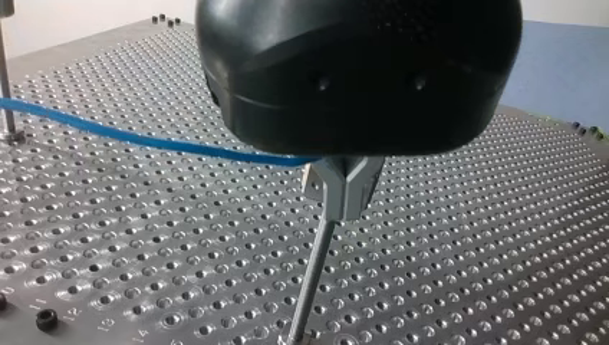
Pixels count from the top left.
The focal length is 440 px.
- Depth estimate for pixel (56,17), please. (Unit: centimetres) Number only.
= 136.4
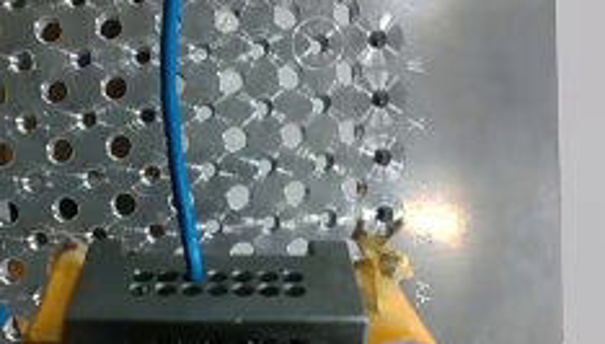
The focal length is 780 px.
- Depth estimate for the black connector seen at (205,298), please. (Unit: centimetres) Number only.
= 10.7
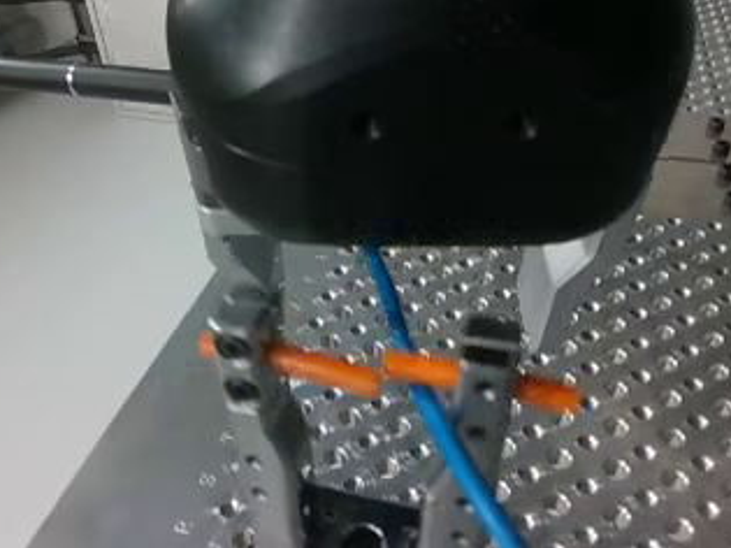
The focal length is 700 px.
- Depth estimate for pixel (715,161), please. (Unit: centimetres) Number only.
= 42.8
